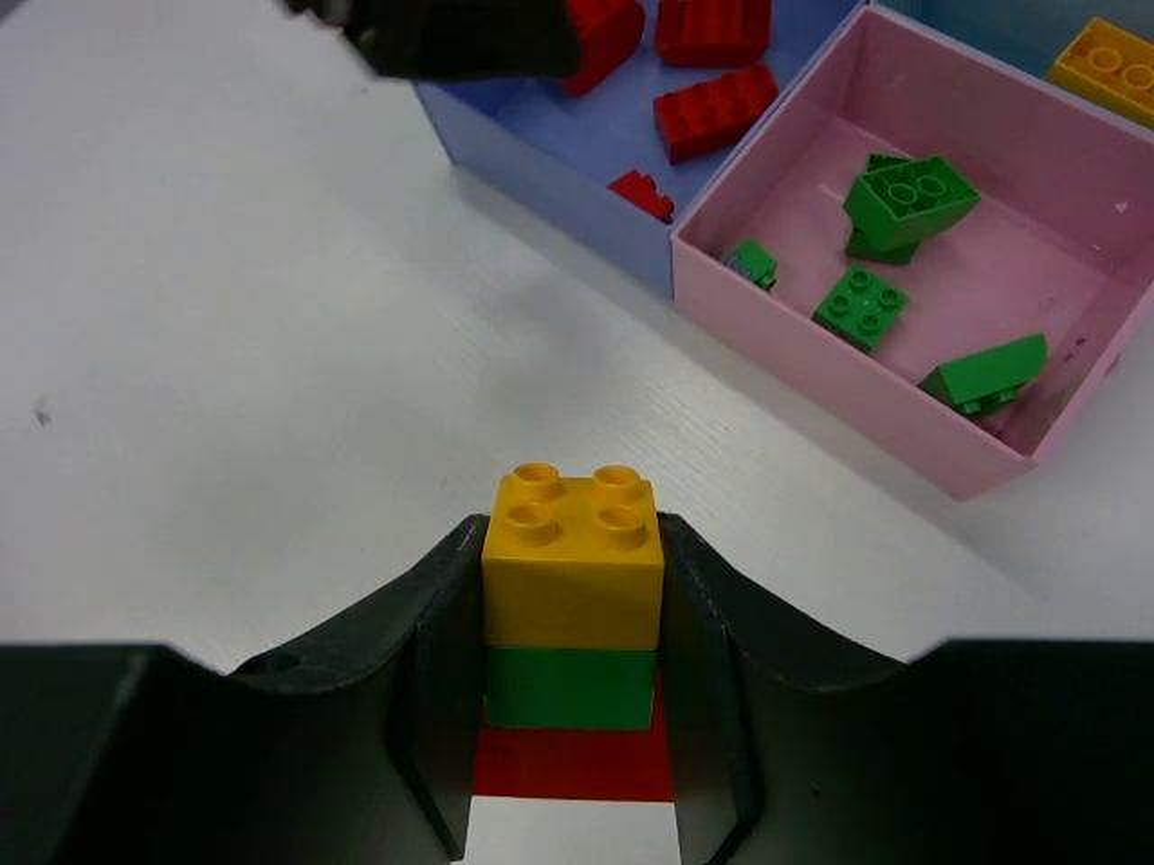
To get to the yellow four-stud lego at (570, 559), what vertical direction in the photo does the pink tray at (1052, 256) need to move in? down
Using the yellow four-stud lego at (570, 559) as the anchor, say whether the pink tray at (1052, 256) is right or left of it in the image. right
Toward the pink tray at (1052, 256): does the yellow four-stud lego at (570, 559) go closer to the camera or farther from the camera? farther
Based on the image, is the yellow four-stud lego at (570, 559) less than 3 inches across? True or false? true
